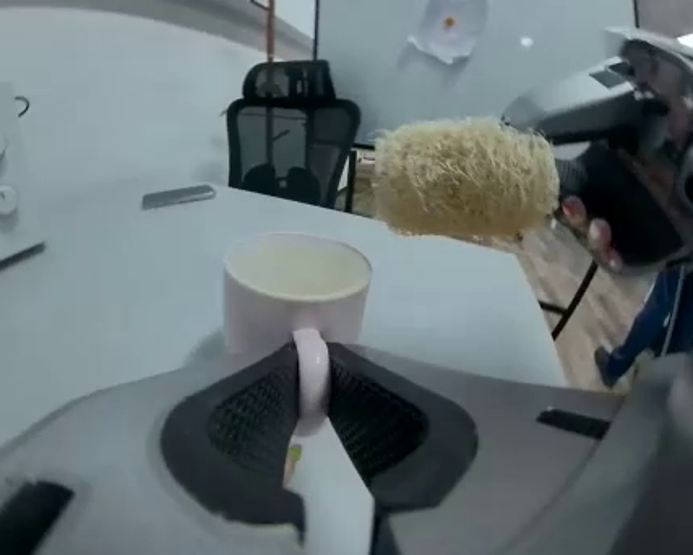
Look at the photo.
Of the point at (413,34) and the pale pink ceramic cup at (296,291), which one is farther from the camera? The point at (413,34).
Of the point at (109,109) and the point at (278,262), which one is farther from the camera? The point at (109,109).
Of the point at (375,354) and the point at (223,109), which one is farther from the camera? The point at (223,109).
Of the point at (372,23) and the point at (296,388), which one is farther from the camera? The point at (372,23).
